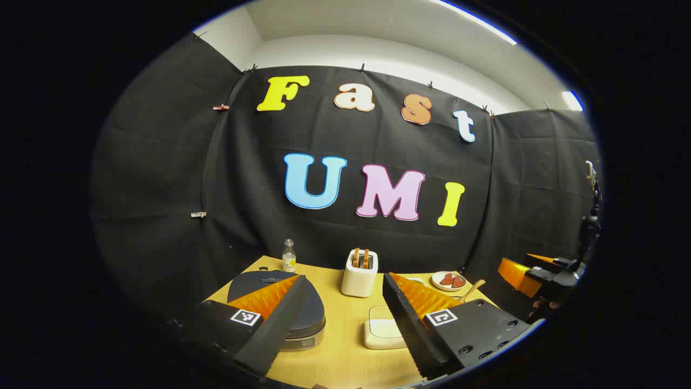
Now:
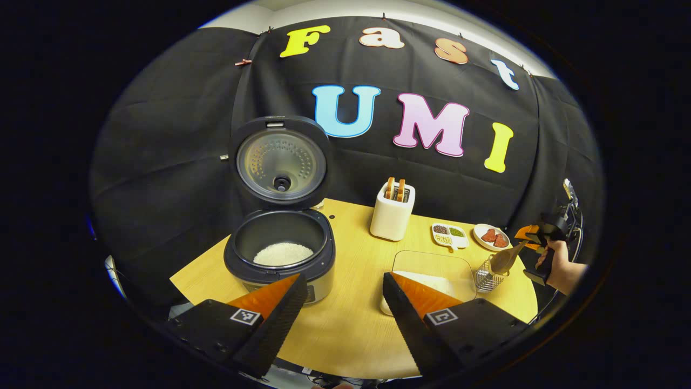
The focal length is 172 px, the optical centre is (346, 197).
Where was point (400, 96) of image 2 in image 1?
[364, 168]
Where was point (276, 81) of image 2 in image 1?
[249, 139]
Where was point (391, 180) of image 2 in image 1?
[356, 251]
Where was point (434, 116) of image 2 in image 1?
[393, 186]
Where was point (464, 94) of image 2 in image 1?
[421, 159]
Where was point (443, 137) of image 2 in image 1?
[400, 205]
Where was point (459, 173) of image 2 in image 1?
[415, 234]
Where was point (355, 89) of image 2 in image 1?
[324, 160]
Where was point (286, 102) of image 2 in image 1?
[257, 165]
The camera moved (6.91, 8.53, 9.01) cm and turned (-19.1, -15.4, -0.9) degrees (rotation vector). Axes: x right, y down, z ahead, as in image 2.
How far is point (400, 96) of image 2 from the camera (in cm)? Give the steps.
In image 1: (364, 168)
Lens distortion: too large to triangulate
Depth ≈ 63.7 cm
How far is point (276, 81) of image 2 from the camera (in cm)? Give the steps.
In image 1: (249, 139)
Lens distortion: too large to triangulate
Depth ≈ 71.0 cm
